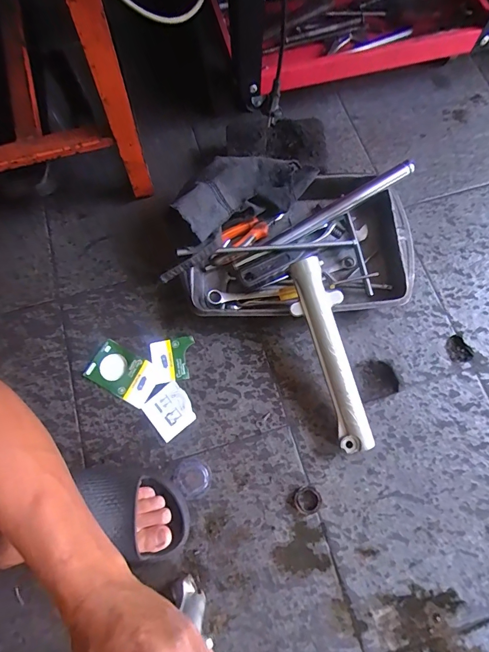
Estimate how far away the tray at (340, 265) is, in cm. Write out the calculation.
Edges: (181, 277), (414, 257)
True span ≈ 38.3 cm
Span in the image = √((414 − 181)² + (277 − 257)²) = 234 px
Focal length ≈ 390 px
Distance = focal length × true span ÷ span in the image = 390 × 38.3 ÷ 234 = 63.8 cm
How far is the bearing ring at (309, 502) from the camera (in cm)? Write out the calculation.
Edges: (307, 485), (307, 515)
True span ≈ 4.2 cm
Span in the image = 515 − 485 = 30 px
Distance = focal length × true span ÷ span in the image = 390 × 4.2 ÷ 30 = 54.6 cm
